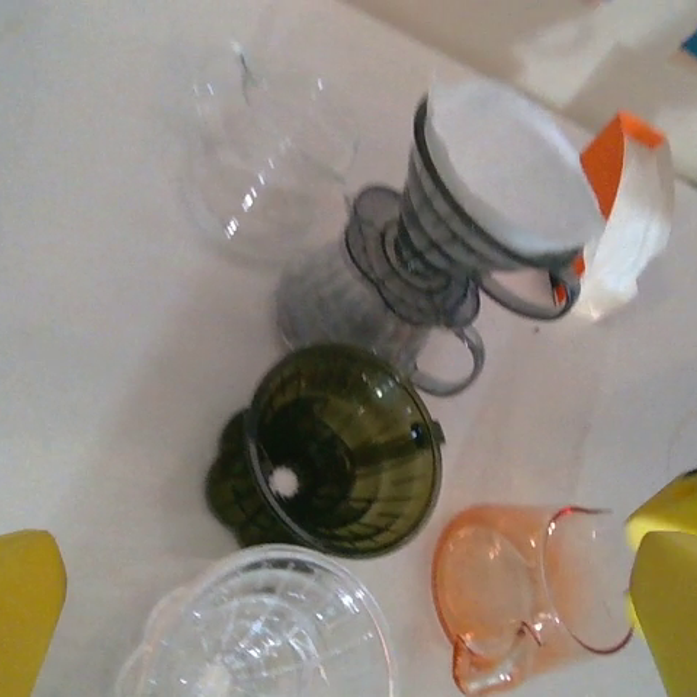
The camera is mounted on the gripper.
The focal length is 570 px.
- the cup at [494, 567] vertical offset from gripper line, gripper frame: Down: 22.7 centimetres.
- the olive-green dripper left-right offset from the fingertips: Left: 1.0 centimetres.
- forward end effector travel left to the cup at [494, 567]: 21.2 centimetres.
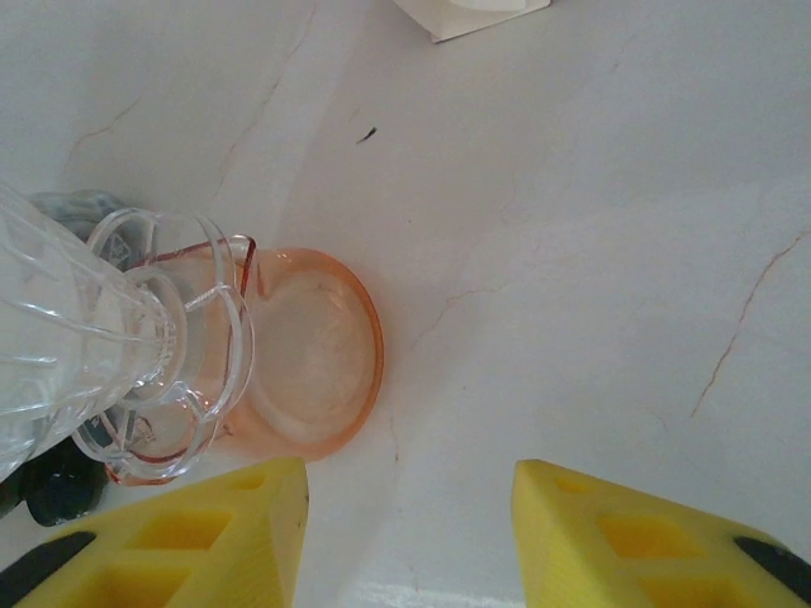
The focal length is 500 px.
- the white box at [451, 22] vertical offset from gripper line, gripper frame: Up: 8.6 centimetres.
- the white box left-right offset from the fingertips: Right: 1.9 centimetres.
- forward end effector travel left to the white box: 19.1 centimetres.
